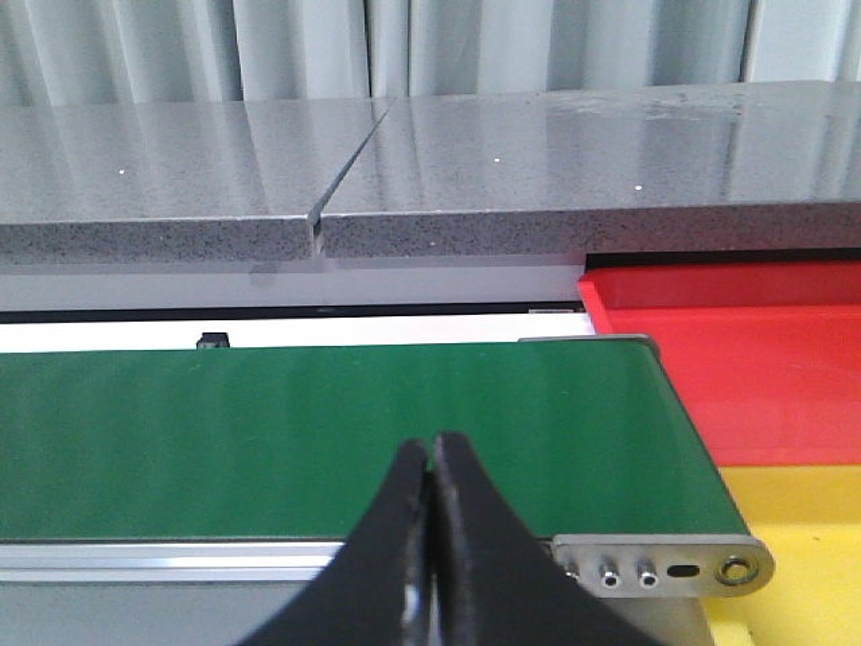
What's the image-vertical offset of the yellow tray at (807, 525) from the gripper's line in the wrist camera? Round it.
down by 15 centimetres
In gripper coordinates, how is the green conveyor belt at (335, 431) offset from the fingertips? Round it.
left by 5 centimetres, down by 10 centimetres, forward by 18 centimetres
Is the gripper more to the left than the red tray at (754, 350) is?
yes
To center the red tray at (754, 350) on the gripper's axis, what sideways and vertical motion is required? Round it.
right by 24 centimetres, down by 13 centimetres
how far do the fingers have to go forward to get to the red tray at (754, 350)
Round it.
36 centimetres
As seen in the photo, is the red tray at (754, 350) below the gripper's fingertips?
no
